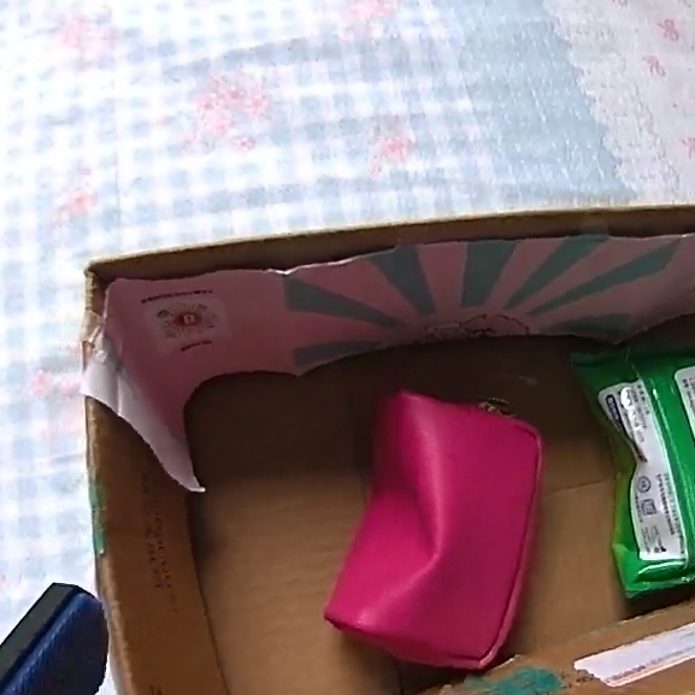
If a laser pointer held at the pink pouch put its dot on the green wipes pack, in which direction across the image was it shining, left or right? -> right
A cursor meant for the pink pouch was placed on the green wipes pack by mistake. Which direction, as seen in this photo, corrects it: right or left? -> left
